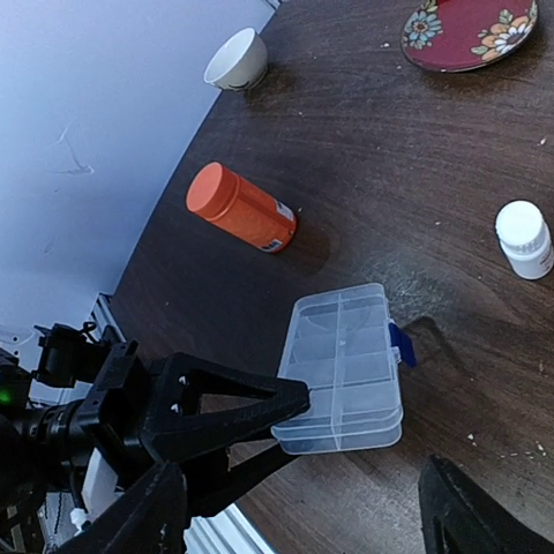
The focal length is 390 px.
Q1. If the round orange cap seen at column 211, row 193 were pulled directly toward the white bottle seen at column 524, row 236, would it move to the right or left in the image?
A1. Right.

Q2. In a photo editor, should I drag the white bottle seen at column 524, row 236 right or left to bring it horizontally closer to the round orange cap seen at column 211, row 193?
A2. Left.

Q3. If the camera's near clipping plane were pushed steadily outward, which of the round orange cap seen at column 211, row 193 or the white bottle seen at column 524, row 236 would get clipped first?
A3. The white bottle.

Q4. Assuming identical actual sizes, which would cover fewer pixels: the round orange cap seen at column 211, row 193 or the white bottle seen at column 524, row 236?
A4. The round orange cap.

